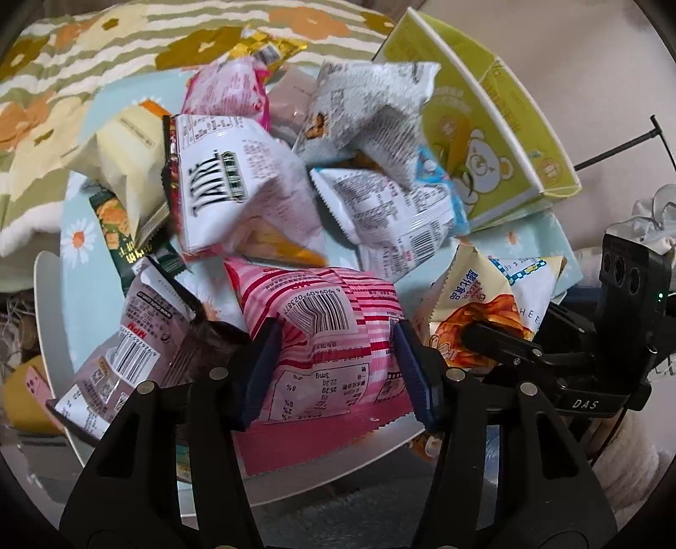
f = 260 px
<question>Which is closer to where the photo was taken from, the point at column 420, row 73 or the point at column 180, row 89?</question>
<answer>point at column 420, row 73</answer>
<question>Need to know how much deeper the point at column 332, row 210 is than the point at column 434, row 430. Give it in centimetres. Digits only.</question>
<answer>15.4</answer>
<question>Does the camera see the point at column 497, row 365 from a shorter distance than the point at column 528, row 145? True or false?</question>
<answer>True</answer>
